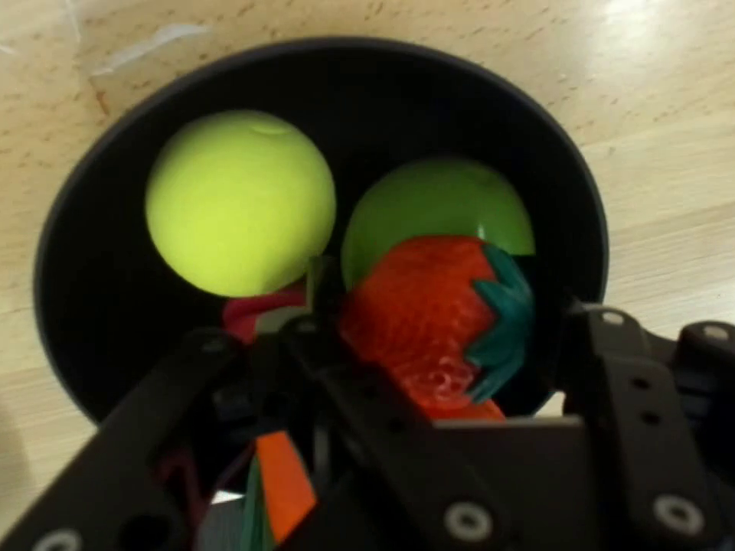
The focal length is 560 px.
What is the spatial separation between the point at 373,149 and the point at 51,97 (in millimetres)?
117

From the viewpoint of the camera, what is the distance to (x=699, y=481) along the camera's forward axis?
7.4 cm

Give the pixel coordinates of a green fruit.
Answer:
[440, 190]

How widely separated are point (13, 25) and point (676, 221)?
0.27m

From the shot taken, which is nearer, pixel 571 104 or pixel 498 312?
pixel 498 312

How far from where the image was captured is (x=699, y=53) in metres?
0.21

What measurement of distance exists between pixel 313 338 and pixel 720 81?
0.19 m

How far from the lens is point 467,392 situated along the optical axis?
0.14 m

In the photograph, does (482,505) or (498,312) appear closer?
(482,505)

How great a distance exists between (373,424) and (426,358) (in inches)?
2.05

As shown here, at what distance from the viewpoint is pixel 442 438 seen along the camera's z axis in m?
0.08

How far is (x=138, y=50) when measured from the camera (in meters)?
0.19

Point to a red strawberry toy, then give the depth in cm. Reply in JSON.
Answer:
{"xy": [425, 313], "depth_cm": 13.9}

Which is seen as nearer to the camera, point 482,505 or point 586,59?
point 482,505

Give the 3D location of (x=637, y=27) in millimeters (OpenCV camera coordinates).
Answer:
(96, -88, 205)

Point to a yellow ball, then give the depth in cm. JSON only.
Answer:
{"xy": [241, 203], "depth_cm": 16.7}

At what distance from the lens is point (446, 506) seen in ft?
0.23

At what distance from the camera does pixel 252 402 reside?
114 mm

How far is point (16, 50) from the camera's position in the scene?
0.19 m

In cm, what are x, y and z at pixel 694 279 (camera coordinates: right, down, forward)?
(14.7, 0.2, 26.2)
